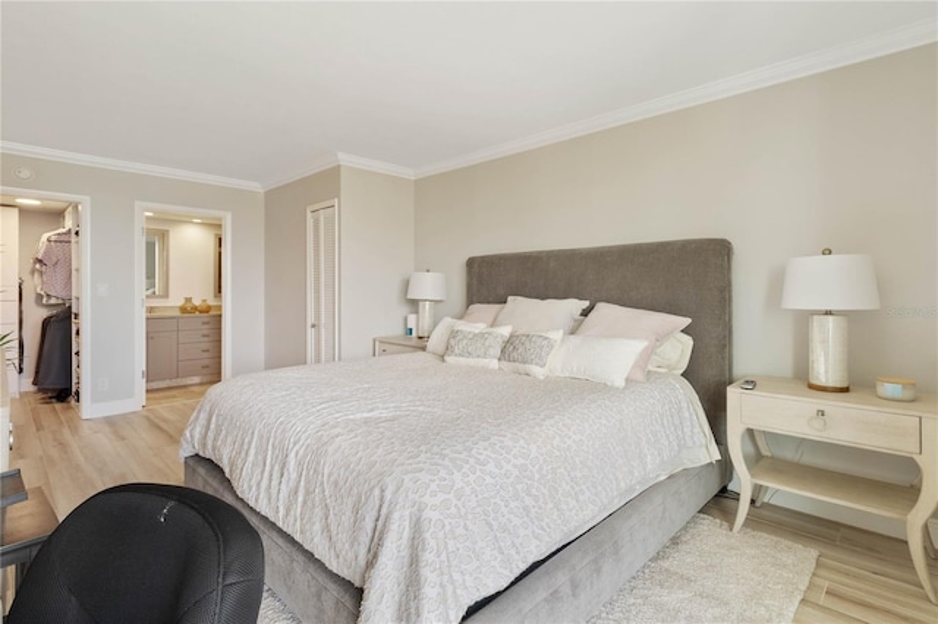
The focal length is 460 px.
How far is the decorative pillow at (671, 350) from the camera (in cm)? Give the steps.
Edge pixels: (650, 356), (691, 356)
Real span ≈ 23.0 cm
Span in the image = 691 - 650 = 41 px
Distance = focal length × real span / span in the image = 460 × 23.0 / 41 = 258.0 cm
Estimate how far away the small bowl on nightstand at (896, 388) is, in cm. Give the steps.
Edge pixels: (875, 387), (916, 391)
Real span ≈ 17.0 cm
Span in the image = √((916 - 875)² + (391 - 387)²) = 41 px
Distance = focal length × real span / span in the image = 460 × 17.0 / 41 = 190.7 cm
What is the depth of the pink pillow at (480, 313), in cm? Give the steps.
Edge pixels: (461, 318), (504, 305)
Real span ≈ 34.1 cm
Span in the image = √((504 - 461)² + (318 - 305)²) = 45 px
Distance = focal length × real span / span in the image = 460 × 34.1 / 45 = 348.6 cm
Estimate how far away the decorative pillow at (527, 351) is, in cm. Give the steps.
Edge pixels: (502, 347), (558, 347)
Real span ≈ 31.8 cm
Span in the image = 558 - 502 = 56 px
Distance = focal length × real span / span in the image = 460 × 31.8 / 56 = 261.2 cm
